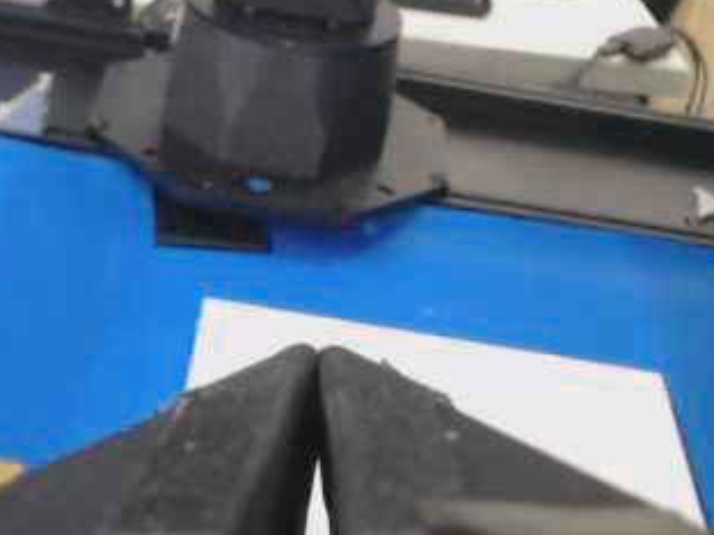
### Farther one, point (21, 357) or point (303, 142)?
It would be point (303, 142).

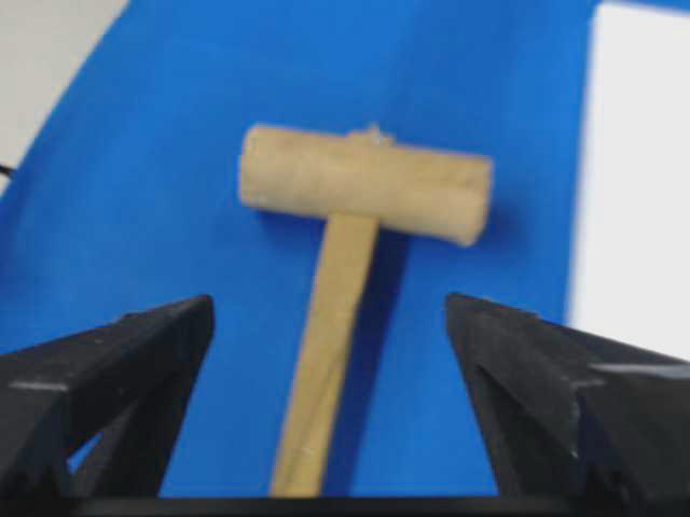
### Farther one, point (472, 303) or point (509, 413)?
It would be point (472, 303).

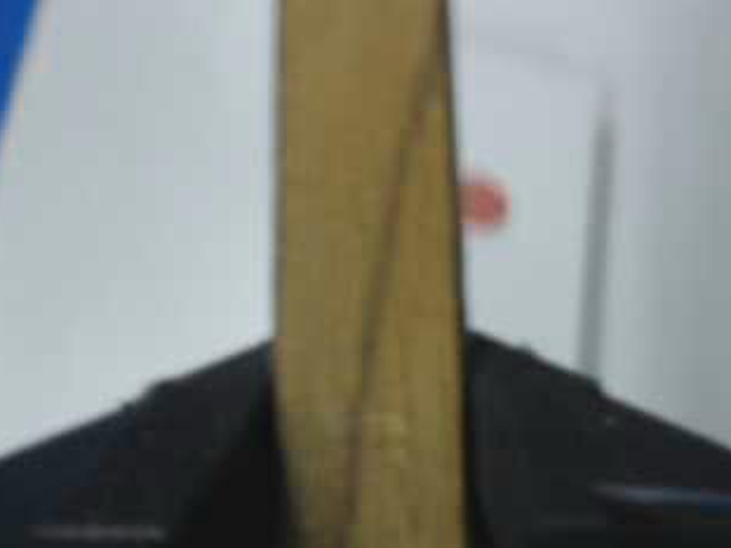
### Farther one, point (15, 158) or point (412, 544)?
It would be point (15, 158).

